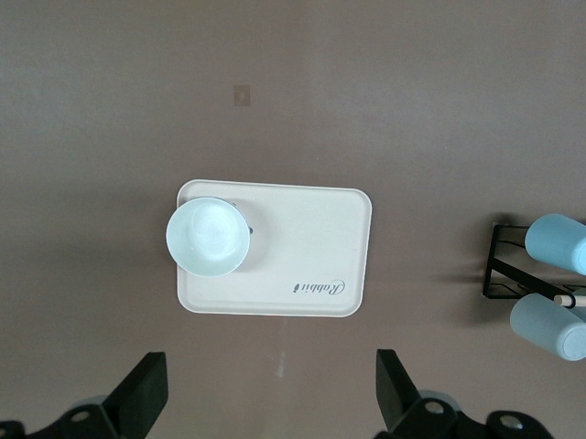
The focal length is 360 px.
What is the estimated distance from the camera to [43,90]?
511 mm

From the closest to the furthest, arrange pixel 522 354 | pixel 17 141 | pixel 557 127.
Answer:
pixel 17 141
pixel 557 127
pixel 522 354

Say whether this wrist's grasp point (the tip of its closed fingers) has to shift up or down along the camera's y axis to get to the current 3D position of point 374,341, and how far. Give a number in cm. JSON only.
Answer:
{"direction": "down", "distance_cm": 14.9}

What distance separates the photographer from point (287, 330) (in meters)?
0.615

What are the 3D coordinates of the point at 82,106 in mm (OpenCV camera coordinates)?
(-314, -173, 519)

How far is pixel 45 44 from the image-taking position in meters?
0.499

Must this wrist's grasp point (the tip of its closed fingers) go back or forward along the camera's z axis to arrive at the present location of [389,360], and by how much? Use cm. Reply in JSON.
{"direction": "back", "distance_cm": 2.9}

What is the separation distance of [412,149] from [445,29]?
18.3 cm

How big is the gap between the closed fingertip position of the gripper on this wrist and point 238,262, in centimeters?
37.1

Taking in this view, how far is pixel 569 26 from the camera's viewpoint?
21.47 inches

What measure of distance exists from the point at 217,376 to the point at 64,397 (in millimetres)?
266

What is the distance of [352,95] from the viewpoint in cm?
54.3

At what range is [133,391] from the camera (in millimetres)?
119

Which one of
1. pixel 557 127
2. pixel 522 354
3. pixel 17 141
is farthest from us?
pixel 522 354

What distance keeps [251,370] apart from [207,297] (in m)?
0.158

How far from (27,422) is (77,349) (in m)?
0.165

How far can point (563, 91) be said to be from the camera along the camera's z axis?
22.27 inches

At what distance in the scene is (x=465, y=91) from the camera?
555 millimetres

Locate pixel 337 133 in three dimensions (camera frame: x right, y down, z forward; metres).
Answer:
(0.065, -0.141, 0.553)

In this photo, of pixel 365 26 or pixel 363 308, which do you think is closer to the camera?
pixel 365 26

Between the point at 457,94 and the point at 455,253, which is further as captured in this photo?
the point at 455,253

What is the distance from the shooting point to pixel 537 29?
1.782 feet

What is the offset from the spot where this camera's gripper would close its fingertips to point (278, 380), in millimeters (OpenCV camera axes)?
(-20, 219, 470)

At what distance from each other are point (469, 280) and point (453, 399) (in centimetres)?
24.0

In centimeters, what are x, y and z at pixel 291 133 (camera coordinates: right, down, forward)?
(-0.7, -13.8, 54.9)

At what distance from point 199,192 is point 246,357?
0.978 ft
